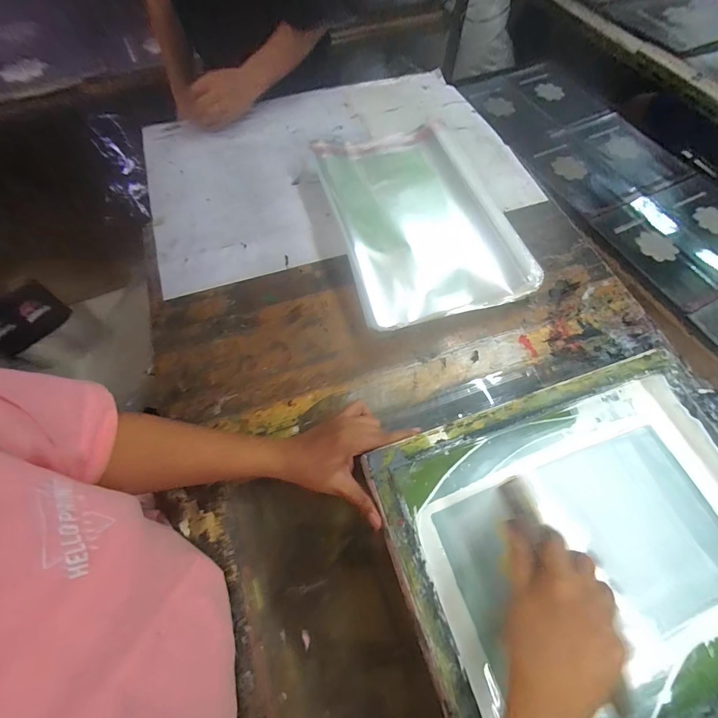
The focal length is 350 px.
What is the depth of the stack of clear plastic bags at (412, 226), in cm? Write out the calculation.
Edges: (398, 135), (458, 314)
Real size ~ 32.3 cm
Size in the image = sqrt((458 - 398)**2 + (314 - 135)**2) = 189 px
Distance = focal length * real size / size in the image = 350 * 32.3 / 189 = 59.8 cm
